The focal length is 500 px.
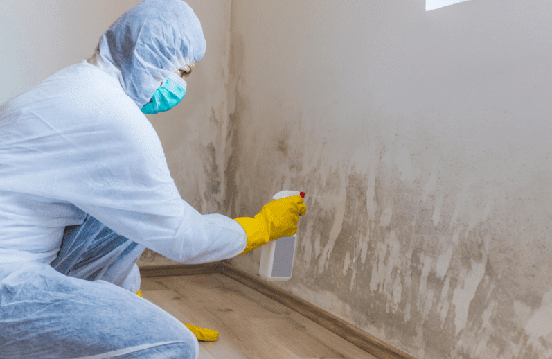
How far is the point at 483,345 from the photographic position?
4.18 feet

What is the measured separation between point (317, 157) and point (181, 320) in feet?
2.63

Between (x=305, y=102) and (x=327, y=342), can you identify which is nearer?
(x=327, y=342)

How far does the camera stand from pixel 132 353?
123cm

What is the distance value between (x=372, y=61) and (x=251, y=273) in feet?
4.05

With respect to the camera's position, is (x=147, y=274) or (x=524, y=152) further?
(x=147, y=274)

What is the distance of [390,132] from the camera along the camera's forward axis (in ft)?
5.35

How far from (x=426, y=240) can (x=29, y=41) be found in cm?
195

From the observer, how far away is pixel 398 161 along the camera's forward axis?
159 centimetres

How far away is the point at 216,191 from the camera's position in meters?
2.74

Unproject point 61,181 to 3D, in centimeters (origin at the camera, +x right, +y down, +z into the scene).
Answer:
(-49, 1, 117)

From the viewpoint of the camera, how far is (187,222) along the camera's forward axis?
125 centimetres

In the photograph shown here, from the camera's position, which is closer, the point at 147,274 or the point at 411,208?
the point at 411,208

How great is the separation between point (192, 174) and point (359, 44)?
4.11ft

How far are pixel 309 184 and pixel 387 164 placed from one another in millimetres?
465

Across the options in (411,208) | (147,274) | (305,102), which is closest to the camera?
(411,208)

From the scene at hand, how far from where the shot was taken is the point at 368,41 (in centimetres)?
174

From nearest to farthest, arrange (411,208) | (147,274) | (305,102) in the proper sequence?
(411,208), (305,102), (147,274)

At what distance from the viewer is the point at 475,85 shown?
1.34 m

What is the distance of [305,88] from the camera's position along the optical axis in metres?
2.08

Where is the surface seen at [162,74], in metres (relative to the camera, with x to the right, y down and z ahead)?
(-0.30, -0.28, 1.36)

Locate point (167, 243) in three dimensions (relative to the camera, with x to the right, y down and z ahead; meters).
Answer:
(-0.26, 0.16, 1.23)

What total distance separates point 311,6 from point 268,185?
816mm
